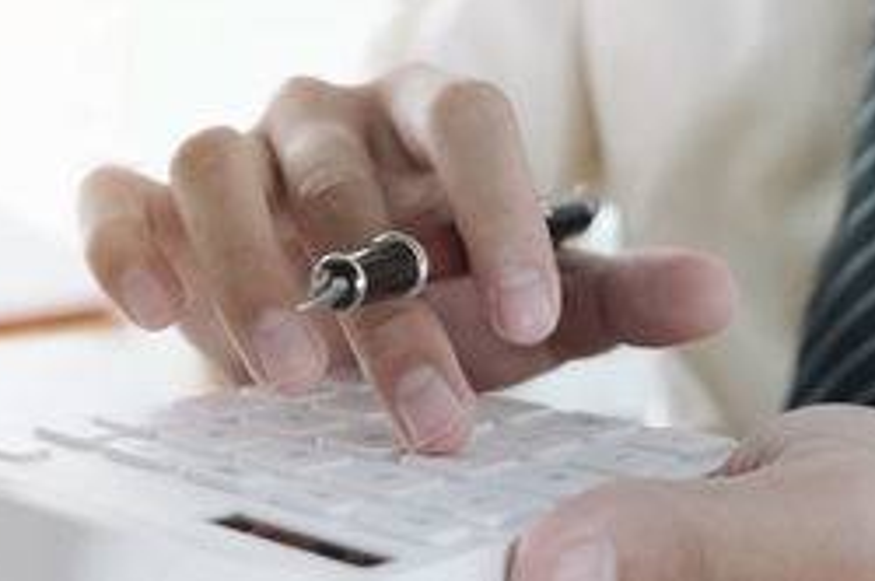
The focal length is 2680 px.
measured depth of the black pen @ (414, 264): 74.9 cm.
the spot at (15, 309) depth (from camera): 100.8 cm.
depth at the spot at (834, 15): 108.3 cm.
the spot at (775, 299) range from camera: 109.6 cm.
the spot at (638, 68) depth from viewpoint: 115.7 cm.
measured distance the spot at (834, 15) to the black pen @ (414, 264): 38.9 cm.
